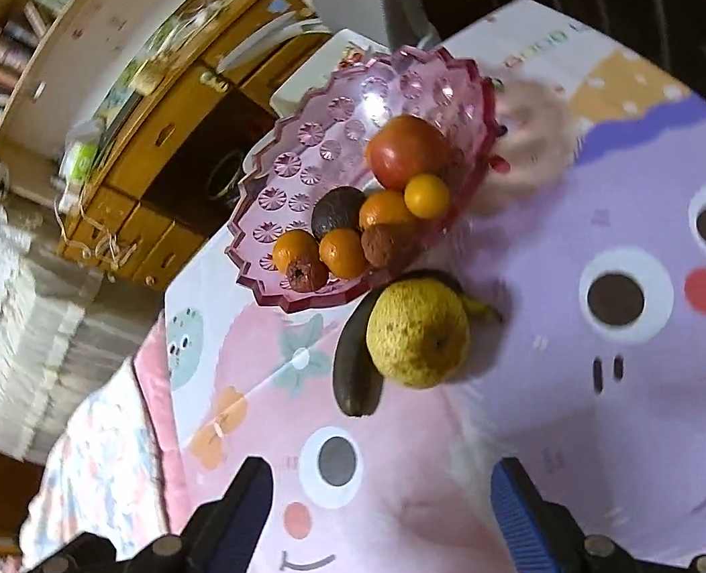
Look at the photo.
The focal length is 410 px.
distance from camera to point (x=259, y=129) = 145 centimeters
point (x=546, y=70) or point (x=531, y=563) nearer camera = point (x=531, y=563)
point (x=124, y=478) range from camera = 75 centimeters
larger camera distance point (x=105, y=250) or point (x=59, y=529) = point (x=105, y=250)
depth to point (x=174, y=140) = 112 centimeters
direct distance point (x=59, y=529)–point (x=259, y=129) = 154 centimeters
